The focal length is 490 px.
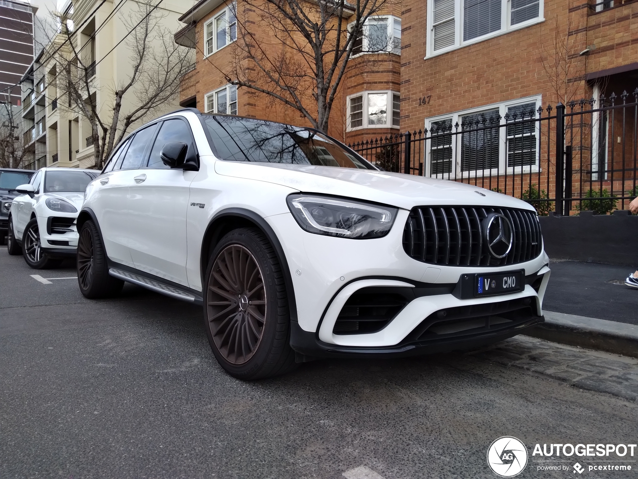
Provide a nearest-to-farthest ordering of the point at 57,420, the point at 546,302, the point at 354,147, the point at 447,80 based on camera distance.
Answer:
the point at 57,420 < the point at 546,302 < the point at 354,147 < the point at 447,80

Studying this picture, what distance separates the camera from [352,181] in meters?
2.68

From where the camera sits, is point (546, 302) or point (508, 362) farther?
point (546, 302)

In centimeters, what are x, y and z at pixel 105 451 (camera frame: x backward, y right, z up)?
(-213, -92, -92)

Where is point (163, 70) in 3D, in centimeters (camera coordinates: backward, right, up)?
(-2145, -678, 738)

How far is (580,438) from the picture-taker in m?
2.31

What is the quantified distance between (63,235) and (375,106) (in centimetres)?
1286

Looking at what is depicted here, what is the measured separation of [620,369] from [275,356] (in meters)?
2.30

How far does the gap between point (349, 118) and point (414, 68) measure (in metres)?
5.39

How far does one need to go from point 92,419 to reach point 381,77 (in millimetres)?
17053

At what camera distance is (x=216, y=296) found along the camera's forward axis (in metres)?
3.11

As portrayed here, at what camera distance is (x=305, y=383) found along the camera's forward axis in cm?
292

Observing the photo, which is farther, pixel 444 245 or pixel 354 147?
pixel 354 147

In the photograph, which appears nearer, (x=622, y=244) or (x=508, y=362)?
(x=508, y=362)

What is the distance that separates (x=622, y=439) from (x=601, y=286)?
3.43 meters

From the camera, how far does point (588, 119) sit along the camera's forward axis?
384 inches

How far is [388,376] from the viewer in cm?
306

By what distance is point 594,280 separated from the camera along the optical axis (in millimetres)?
5645

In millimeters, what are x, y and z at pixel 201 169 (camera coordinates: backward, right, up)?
(-3461, -832, 491)

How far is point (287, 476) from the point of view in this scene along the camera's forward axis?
195cm

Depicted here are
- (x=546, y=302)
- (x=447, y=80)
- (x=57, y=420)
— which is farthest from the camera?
(x=447, y=80)

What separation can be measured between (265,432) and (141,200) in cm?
256

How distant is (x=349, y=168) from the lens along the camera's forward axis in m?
3.63
